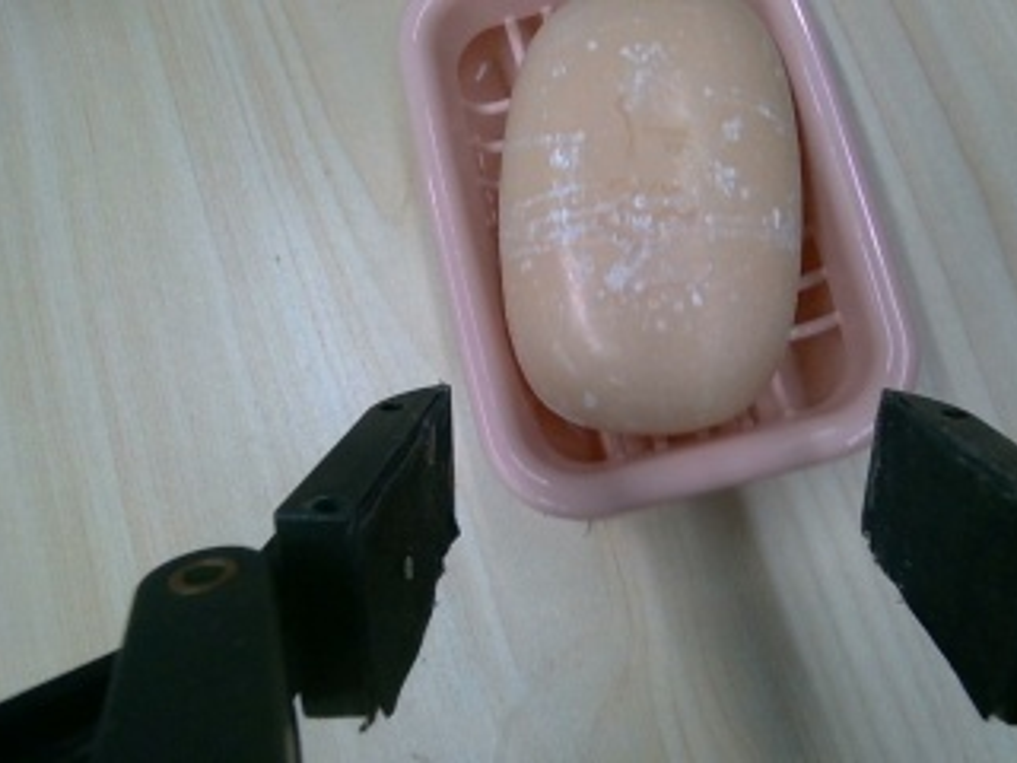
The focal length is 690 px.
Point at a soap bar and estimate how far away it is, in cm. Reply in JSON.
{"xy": [653, 224], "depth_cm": 12.0}
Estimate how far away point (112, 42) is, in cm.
19.1
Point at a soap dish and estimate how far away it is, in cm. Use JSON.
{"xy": [586, 472], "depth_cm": 12.8}
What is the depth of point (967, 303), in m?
0.16
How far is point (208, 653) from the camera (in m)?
0.05
